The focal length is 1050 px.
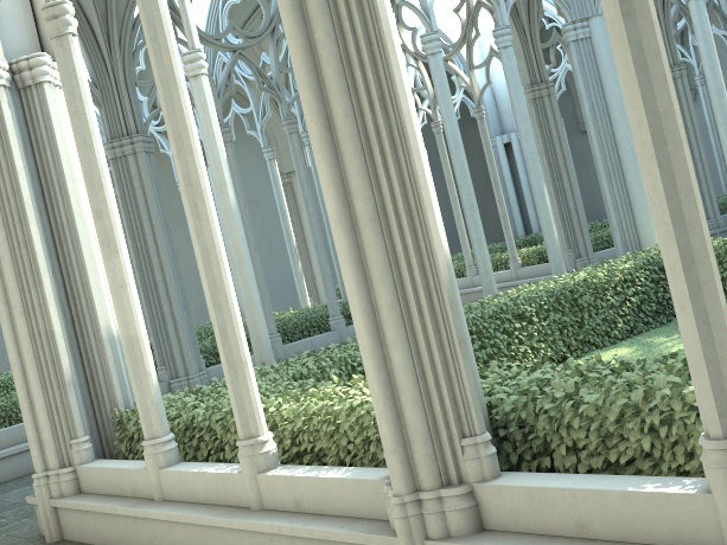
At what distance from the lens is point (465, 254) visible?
75.7 feet

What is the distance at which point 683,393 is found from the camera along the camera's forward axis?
4683mm

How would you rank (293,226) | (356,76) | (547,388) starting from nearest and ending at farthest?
(356,76), (547,388), (293,226)

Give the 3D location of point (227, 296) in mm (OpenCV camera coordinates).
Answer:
(-858, 153, 6584)

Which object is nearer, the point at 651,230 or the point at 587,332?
the point at 587,332

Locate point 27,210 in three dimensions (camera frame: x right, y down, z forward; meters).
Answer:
(-2.80, -0.52, 8.62)

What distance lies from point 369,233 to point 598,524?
1.69 metres

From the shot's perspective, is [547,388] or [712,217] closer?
[547,388]

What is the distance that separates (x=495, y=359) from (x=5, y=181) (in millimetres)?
5177

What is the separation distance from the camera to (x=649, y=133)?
4.04 m

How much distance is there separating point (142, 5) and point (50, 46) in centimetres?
300

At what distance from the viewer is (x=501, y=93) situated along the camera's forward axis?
32.7 m

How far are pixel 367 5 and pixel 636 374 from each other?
7.11ft

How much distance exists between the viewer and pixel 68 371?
341 inches

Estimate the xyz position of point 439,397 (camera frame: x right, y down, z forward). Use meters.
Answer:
(0.37, 0.61, 5.17)

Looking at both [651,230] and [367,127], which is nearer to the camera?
[367,127]

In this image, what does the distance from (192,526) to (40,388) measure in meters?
2.41

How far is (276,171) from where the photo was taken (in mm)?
20026

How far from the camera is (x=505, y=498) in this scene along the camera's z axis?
4.99 meters

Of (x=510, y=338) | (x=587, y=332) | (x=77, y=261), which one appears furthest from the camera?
(x=587, y=332)

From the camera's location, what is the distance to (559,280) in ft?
41.2

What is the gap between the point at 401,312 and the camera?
5177 millimetres

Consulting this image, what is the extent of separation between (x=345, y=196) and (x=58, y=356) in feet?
14.4
